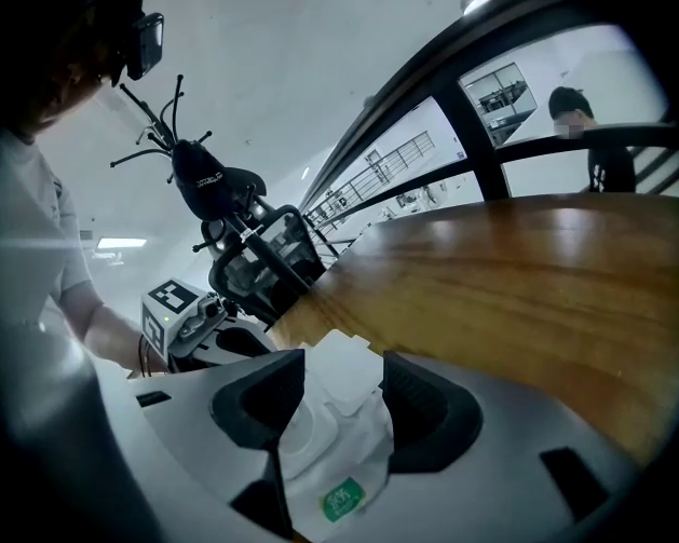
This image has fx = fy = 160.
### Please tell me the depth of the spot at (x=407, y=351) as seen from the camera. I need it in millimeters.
148 mm

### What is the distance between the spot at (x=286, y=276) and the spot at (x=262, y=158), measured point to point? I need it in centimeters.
407.8 cm

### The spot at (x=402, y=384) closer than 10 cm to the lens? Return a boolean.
true

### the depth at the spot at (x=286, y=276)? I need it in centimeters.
50.0 cm

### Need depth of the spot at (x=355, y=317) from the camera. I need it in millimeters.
243 mm

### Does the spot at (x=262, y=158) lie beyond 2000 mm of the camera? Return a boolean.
true

